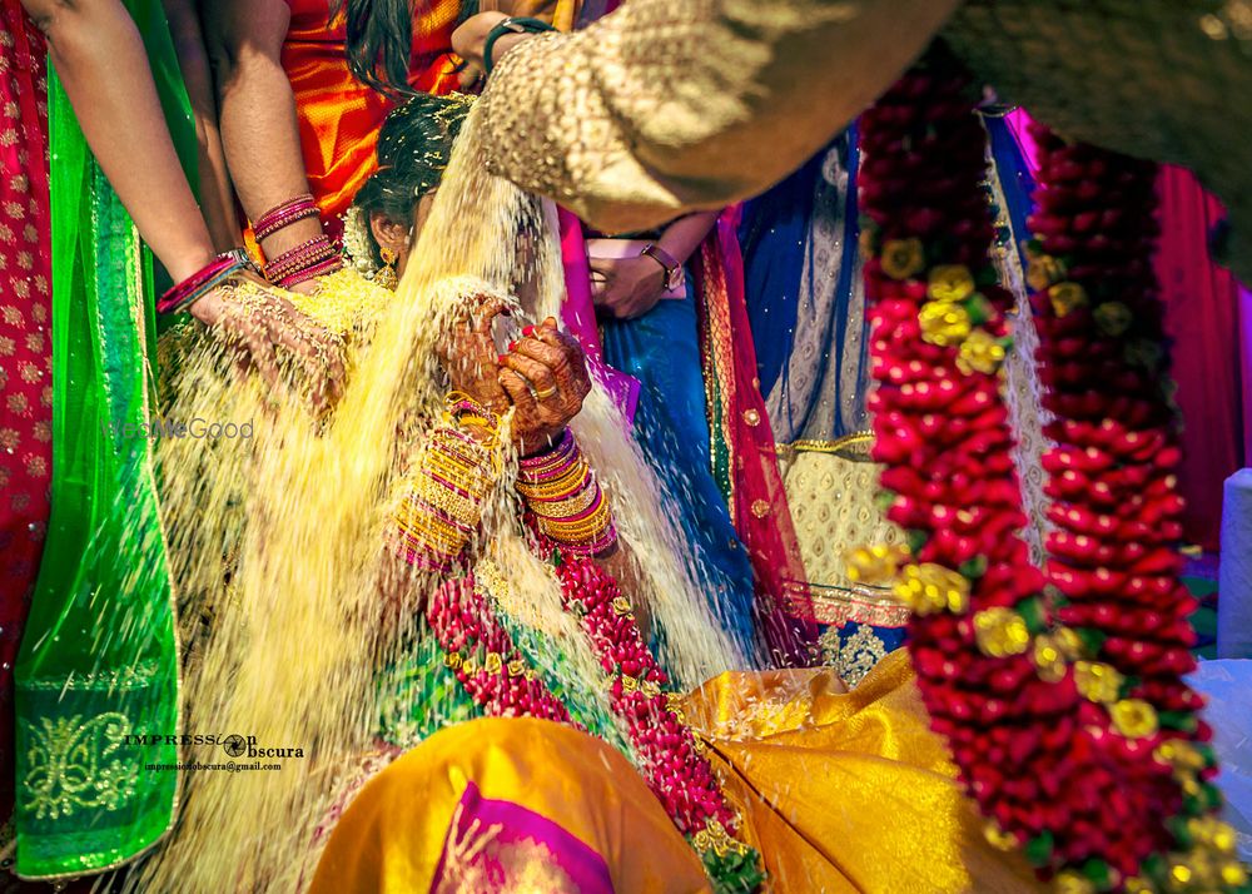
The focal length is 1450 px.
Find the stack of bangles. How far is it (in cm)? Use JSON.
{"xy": [448, 487], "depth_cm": 90.4}
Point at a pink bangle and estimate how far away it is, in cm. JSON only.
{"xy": [203, 281], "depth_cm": 103.2}
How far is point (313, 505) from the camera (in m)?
0.972
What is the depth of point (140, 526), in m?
0.998
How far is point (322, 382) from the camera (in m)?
0.993
